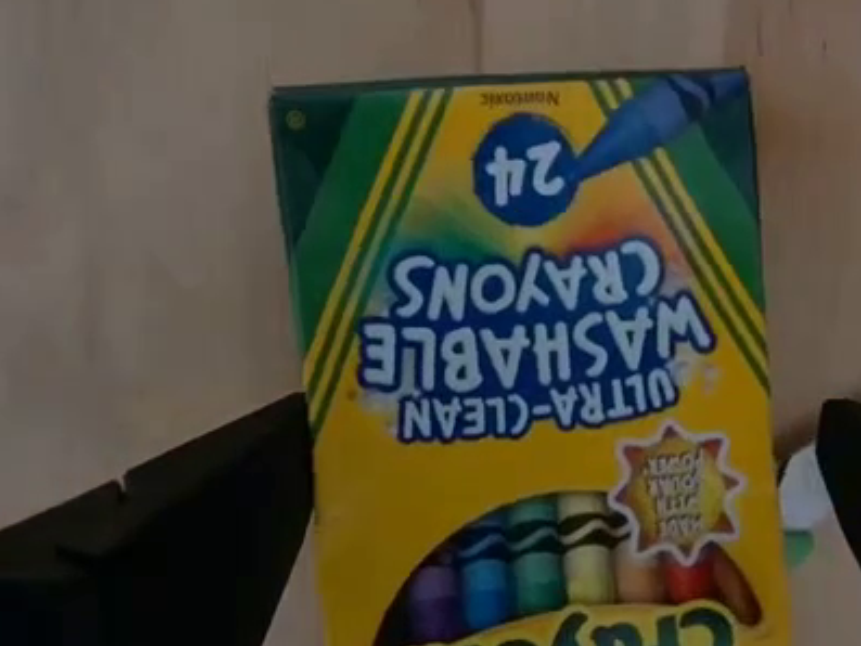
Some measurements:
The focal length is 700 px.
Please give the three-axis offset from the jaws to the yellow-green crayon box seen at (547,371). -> left 0.006 m, up 0.010 m and forward 0.003 m
